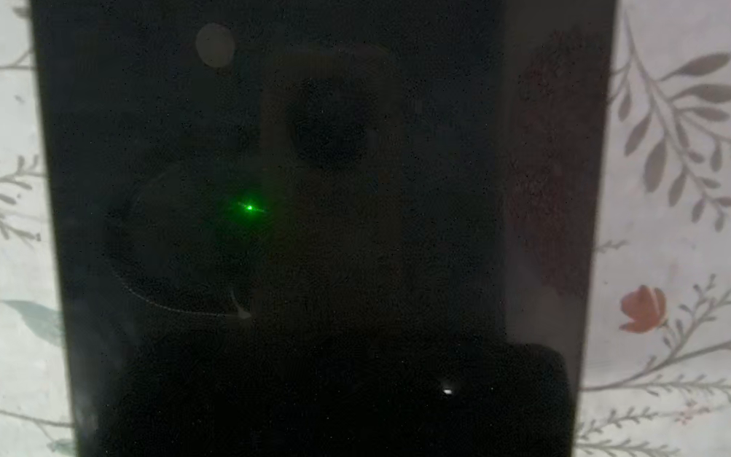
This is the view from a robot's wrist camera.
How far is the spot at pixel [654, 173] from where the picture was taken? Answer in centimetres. 12.2 cm.
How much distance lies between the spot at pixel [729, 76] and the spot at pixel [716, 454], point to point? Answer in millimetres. 94 mm.
